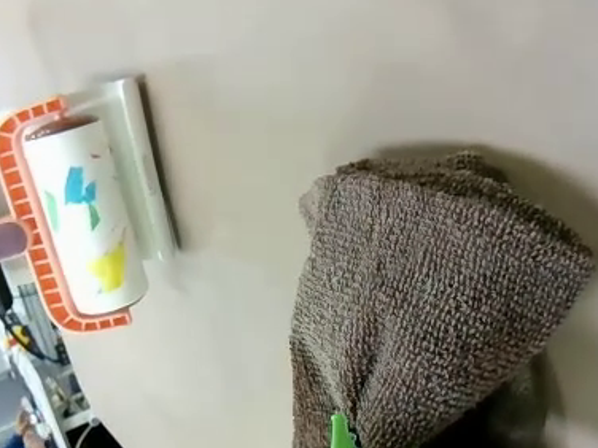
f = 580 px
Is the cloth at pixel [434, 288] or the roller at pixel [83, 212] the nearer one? the cloth
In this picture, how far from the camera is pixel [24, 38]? approximately 469 mm
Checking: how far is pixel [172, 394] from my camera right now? approximately 433 mm
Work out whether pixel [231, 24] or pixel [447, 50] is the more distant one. pixel [231, 24]
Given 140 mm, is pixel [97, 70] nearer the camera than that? no
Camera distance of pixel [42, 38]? approximately 427 mm
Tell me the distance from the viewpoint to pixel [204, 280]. approximately 317 mm
